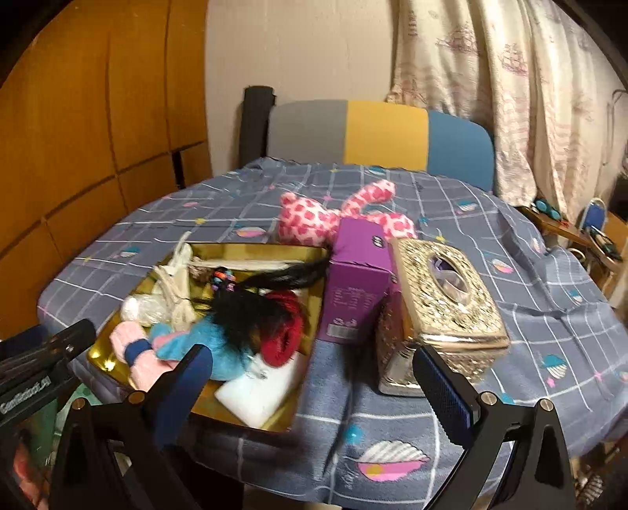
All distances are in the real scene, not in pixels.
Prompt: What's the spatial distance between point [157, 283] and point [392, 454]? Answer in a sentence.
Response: Point [157, 283] and point [392, 454] are 395 millimeters apart.

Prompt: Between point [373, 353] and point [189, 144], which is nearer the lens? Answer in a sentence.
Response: Measured from the camera, the closer of point [189, 144] and point [373, 353] is point [373, 353].

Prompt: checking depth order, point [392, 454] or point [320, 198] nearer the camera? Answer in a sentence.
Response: Of point [392, 454] and point [320, 198], the shallower in depth is point [392, 454].

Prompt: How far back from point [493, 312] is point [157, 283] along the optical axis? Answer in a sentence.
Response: Seen from the camera, point [157, 283] lies further off than point [493, 312] by about 152 millimeters.

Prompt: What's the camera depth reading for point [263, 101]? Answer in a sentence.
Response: Looking through the camera, point [263, 101] is about 1013 millimeters away.

